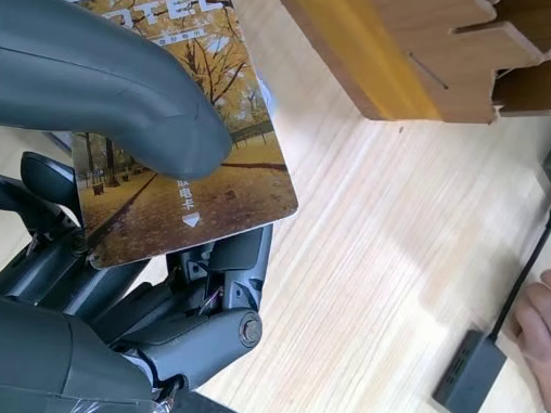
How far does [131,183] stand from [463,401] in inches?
15.82

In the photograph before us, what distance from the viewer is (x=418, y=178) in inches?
14.82

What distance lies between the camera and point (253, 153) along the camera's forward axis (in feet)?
0.42

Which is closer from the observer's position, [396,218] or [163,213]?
[163,213]

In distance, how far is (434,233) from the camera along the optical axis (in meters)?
0.39

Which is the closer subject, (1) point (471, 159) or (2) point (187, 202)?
(2) point (187, 202)

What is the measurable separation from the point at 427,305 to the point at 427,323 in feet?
0.05

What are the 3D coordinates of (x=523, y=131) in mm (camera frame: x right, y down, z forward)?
(215, -65, 441)

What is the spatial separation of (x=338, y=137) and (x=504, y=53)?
0.12 meters

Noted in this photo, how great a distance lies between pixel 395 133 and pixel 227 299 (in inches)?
10.17

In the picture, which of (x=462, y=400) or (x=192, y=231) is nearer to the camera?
(x=192, y=231)

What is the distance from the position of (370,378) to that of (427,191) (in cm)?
15.3

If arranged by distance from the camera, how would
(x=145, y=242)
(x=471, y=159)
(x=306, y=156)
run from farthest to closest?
1. (x=471, y=159)
2. (x=306, y=156)
3. (x=145, y=242)

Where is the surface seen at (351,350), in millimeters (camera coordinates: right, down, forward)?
(56, 108, 354)

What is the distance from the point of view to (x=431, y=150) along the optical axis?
15.02 inches

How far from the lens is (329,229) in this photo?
0.33 meters

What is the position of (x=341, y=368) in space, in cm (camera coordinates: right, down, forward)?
(4.7, 12.0, 34.9)

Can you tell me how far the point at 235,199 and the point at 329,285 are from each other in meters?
0.22

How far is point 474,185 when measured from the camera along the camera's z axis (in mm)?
418

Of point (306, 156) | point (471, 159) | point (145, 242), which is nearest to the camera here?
point (145, 242)

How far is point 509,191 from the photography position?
1.463 feet

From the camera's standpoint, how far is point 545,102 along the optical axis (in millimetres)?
233

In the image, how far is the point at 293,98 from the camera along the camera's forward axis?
0.30m
